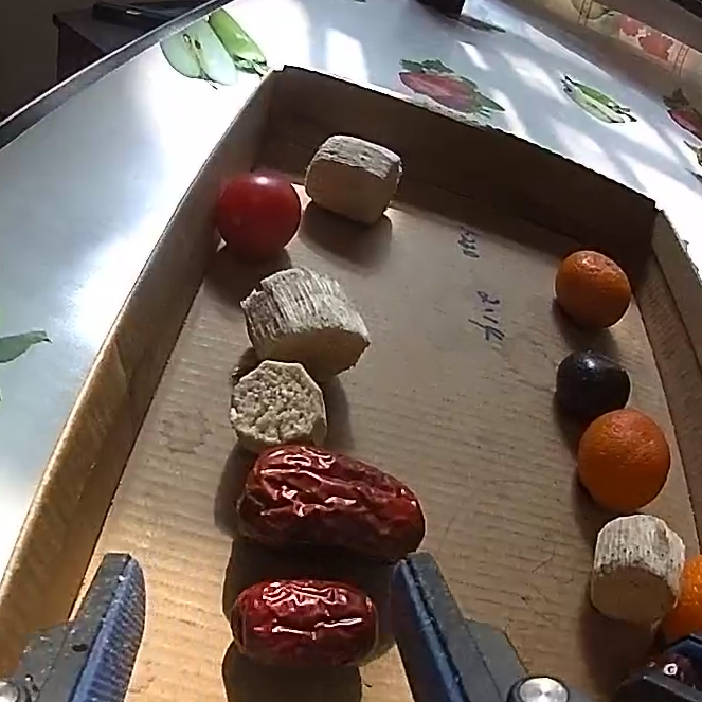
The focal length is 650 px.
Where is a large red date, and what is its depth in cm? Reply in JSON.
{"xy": [331, 501], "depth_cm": 14.2}
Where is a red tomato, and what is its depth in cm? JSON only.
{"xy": [259, 212], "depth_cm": 21.3}
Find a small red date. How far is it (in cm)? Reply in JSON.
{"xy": [305, 623], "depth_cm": 13.2}
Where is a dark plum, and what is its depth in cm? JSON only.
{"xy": [593, 384], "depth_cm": 19.9}
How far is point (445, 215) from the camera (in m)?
0.275
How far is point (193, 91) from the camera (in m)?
0.287
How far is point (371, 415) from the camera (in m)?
0.192
